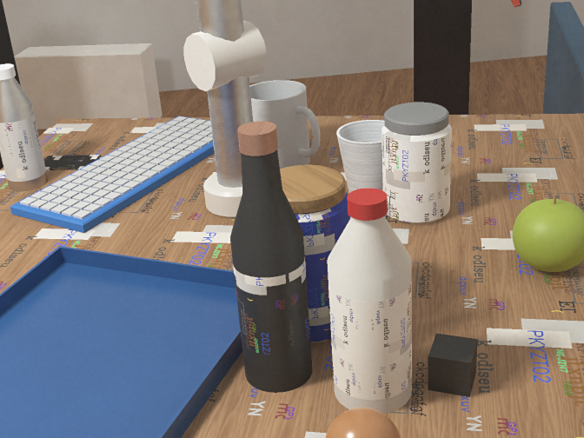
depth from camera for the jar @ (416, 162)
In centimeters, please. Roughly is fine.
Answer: 94 centimetres
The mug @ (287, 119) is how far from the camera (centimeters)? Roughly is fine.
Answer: 111 centimetres
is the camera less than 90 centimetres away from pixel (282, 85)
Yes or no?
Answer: no
